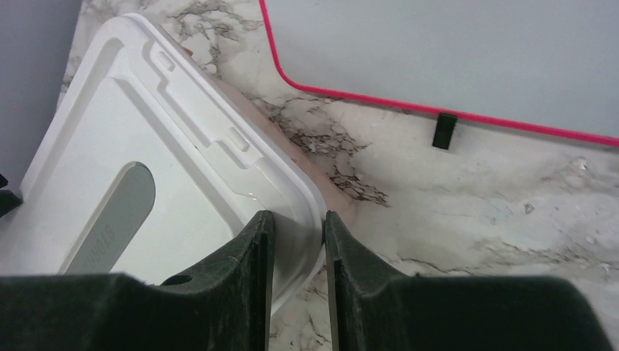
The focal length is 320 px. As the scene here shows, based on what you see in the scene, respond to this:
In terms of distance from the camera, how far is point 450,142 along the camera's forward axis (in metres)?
0.256

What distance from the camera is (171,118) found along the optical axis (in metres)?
0.177

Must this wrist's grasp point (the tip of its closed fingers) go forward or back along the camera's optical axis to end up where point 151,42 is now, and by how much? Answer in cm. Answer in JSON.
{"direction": "forward", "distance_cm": 3.7}

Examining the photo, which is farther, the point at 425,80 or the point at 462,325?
the point at 425,80

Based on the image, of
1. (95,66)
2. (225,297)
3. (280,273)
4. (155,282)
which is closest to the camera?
(225,297)

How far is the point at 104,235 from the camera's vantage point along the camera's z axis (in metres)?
0.199

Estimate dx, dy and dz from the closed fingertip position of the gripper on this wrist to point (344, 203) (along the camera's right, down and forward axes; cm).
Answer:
(3.6, 0.5, 14.5)

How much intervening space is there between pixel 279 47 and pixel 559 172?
23.7 cm

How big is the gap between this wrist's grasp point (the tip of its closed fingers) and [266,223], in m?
0.028

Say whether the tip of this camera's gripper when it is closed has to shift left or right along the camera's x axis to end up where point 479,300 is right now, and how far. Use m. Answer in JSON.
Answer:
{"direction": "right", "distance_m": 0.022}

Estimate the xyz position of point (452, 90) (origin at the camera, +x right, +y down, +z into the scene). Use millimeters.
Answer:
(99, -61, 221)

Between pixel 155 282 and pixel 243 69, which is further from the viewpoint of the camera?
pixel 243 69

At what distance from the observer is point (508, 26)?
0.178 m

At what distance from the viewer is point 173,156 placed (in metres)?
0.172

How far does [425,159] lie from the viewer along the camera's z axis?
0.264 meters

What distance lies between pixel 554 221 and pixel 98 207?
314mm

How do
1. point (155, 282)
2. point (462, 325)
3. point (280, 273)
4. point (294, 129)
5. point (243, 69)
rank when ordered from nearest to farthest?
point (462, 325), point (280, 273), point (155, 282), point (294, 129), point (243, 69)

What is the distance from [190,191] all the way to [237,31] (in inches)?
10.01

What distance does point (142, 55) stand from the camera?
0.184 metres

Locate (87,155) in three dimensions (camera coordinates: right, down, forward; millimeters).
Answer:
(-150, -15, 210)

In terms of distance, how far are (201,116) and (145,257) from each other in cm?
8.7

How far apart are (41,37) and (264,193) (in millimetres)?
585

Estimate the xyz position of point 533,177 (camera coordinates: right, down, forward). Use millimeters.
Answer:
(164, 0, 232)

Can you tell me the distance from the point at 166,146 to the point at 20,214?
17.1 centimetres

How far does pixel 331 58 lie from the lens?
254mm

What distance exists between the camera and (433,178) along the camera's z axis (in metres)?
0.262

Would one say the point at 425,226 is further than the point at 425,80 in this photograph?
Yes
